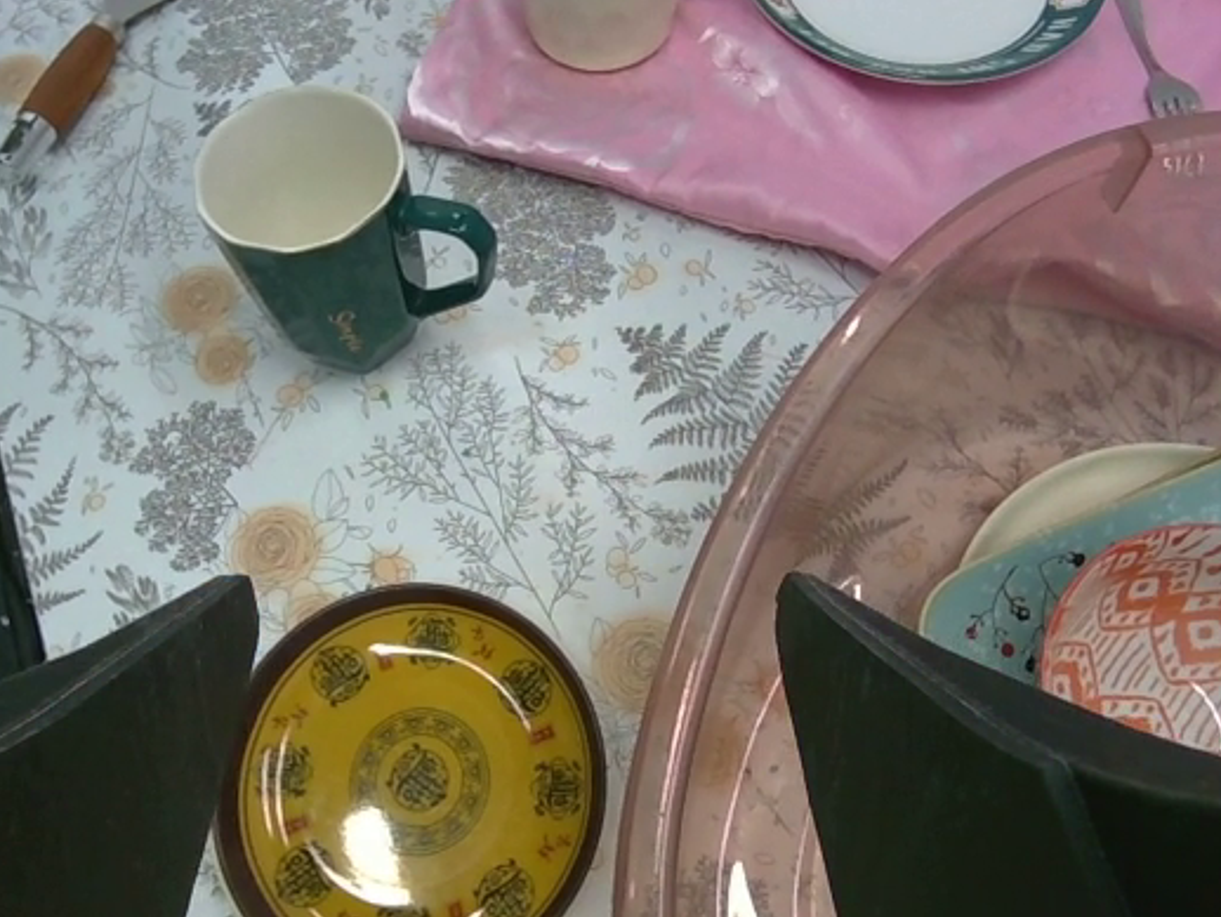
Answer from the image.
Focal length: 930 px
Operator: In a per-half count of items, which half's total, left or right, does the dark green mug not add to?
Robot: Right.
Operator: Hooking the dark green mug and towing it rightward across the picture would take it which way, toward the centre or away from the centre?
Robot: Toward the centre.
